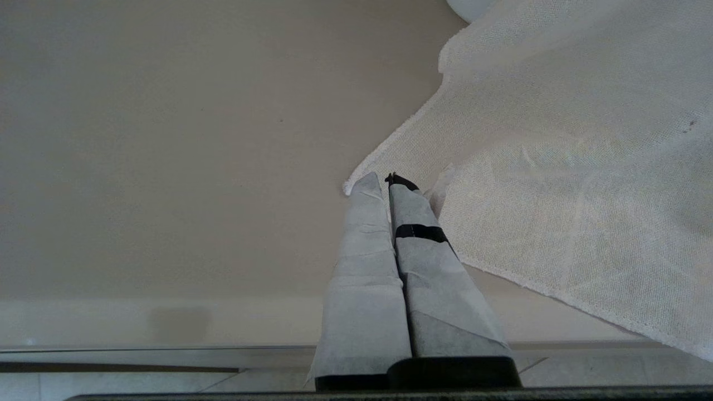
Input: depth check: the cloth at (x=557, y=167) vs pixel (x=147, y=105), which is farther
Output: Pixel (x=147, y=105)
